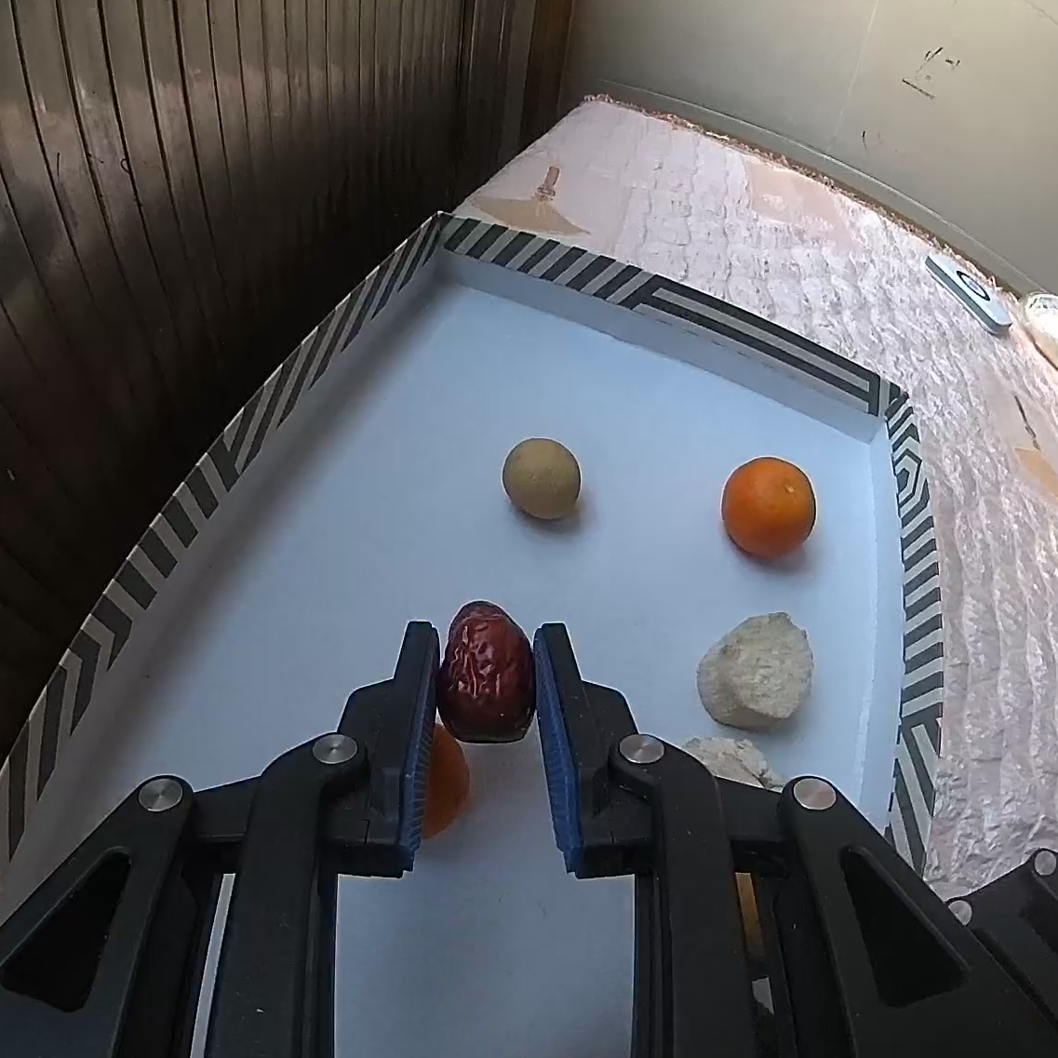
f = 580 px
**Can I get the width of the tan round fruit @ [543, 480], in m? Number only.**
0.024

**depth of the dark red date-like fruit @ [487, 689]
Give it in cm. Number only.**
10.8

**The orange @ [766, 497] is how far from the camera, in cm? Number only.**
16.7

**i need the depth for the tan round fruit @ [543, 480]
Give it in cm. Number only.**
17.1

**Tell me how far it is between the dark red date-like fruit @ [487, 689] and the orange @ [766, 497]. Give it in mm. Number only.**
114

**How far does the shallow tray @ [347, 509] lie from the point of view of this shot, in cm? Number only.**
18.2

